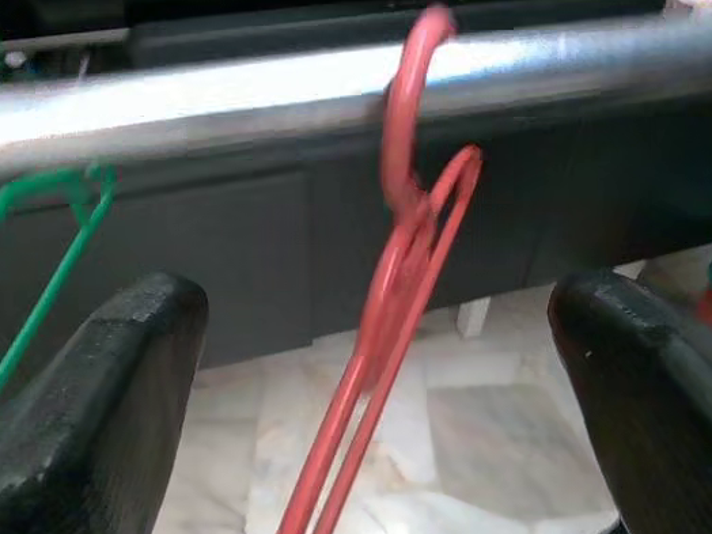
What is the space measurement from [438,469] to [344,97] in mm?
897

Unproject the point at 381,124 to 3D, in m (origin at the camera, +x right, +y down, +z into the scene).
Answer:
(0.007, -0.042, 0.164)

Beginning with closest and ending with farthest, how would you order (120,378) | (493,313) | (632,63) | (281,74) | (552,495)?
(120,378)
(281,74)
(632,63)
(552,495)
(493,313)

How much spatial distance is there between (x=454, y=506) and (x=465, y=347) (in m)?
0.326

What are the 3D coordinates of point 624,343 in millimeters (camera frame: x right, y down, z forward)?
(38, 11, 79)

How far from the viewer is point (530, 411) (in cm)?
103.0

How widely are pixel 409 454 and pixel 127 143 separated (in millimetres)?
908

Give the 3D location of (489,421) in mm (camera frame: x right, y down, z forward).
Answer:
(243, 282, 1012)

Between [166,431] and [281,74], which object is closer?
[166,431]

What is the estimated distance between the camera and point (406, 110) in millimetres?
151

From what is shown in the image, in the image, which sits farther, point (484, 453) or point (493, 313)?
point (493, 313)

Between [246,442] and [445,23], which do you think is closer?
[445,23]

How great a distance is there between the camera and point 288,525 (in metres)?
0.143

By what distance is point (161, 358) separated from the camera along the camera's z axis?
0.075m

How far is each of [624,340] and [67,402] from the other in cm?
7.3

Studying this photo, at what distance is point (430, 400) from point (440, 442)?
8.5 cm

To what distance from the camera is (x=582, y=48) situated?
0.554 feet

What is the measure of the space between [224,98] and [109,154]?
35mm

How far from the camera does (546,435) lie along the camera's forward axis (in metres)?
0.996

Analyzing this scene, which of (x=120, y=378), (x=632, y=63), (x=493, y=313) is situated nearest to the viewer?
(x=120, y=378)

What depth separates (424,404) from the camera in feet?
3.390

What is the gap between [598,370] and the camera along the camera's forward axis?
87 mm

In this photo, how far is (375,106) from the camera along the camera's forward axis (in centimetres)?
15.6
